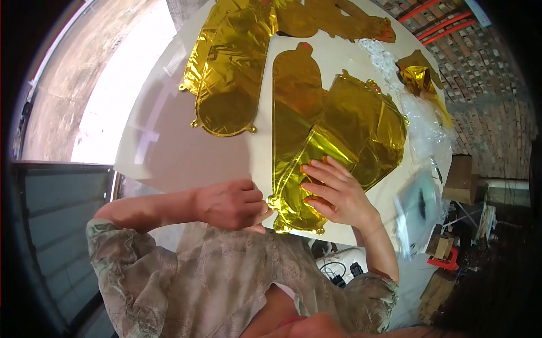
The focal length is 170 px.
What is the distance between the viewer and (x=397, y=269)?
30.3 cm

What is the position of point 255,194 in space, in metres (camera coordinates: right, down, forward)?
(-0.032, 0.023, 0.256)

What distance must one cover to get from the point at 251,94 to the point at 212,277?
31.9 centimetres

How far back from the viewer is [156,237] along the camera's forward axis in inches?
40.77

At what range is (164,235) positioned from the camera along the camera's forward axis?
1.009m

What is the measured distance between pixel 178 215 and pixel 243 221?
10.7cm

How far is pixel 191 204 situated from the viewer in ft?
0.812

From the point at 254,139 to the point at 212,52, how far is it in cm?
21.9

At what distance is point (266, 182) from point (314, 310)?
23.6cm

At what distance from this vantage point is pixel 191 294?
0.168 metres

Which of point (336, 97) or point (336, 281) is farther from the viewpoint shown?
point (336, 281)

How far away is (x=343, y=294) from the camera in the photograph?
26.2 cm

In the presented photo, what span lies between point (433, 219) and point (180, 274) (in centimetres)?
73.5

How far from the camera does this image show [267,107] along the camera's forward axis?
1.016 feet

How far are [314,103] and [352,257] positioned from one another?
0.780m

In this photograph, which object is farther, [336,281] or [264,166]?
[336,281]

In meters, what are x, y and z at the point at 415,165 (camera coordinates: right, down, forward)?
(0.417, -0.041, 0.401)

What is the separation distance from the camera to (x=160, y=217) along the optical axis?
8.90 inches

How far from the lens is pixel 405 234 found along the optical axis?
381mm

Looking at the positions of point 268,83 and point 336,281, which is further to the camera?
point 336,281

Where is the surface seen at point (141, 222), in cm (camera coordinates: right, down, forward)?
(-21.8, 6.9, 21.1)
